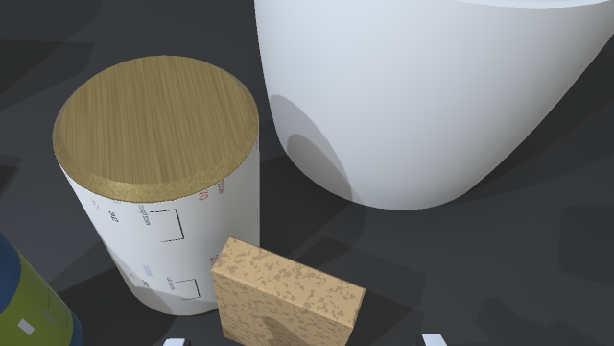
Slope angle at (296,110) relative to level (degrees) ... 83
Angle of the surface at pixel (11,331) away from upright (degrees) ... 0
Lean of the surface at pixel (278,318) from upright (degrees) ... 0
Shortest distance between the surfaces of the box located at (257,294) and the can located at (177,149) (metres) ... 0.005
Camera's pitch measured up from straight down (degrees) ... 38
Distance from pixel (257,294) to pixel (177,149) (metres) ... 0.060
